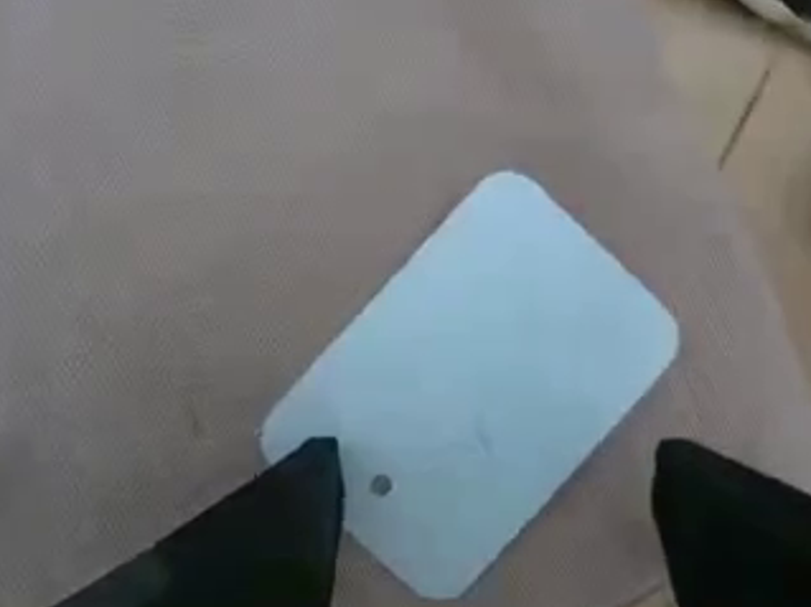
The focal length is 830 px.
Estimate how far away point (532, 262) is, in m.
0.122
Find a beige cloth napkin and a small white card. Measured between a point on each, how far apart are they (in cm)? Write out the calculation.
Beige cloth napkin: at (57, 120), depth ≈ 10.7 cm
Small white card: at (504, 349), depth ≈ 12.2 cm
Difference in the image plane ≈ 6.7 cm
Depth difference = 12.2 − 10.7 = 1.5 cm
Distance = √(difference in the image plane² + depth difference²) = √(6.7² + 1.5²) = 6.9 cm
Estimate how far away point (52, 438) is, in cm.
10.5
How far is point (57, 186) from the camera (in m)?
0.107
